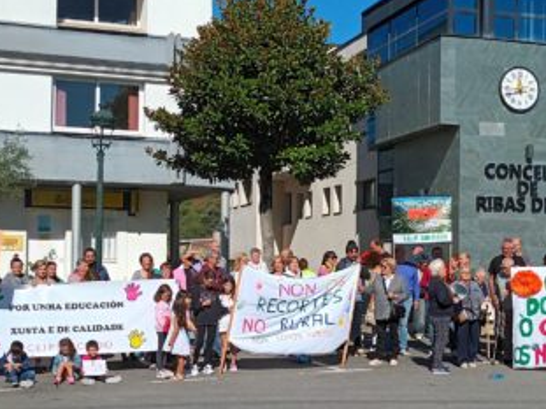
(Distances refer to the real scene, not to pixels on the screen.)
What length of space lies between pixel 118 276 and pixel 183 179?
362cm

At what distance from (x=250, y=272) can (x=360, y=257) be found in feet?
11.4

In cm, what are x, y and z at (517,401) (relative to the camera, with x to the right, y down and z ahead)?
(277, 223, 1094)

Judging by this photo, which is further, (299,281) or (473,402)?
(299,281)

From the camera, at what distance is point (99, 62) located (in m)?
29.6

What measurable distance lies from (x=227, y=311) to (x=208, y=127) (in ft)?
27.4

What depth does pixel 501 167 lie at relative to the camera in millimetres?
26571

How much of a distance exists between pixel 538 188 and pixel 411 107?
4.26 m

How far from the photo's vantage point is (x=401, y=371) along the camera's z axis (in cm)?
1404

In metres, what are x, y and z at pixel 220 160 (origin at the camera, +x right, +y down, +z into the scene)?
(-1.17, -0.98, 22.20)

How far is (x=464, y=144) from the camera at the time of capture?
2634cm

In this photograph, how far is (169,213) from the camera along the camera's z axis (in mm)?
33271

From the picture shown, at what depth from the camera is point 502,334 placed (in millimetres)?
15359

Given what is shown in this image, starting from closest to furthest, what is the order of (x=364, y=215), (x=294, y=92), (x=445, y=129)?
(x=294, y=92) → (x=445, y=129) → (x=364, y=215)

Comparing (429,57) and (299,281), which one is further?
(429,57)

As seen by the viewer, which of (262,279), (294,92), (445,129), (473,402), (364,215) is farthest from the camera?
(364,215)

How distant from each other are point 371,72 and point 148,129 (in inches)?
347

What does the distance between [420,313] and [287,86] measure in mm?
7050

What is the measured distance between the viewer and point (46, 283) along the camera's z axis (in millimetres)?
14104

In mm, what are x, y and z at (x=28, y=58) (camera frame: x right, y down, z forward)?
(-7071, -4224, 29128)

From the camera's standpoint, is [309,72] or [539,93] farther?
[539,93]

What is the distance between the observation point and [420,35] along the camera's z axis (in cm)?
2967

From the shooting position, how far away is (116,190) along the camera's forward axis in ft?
99.9
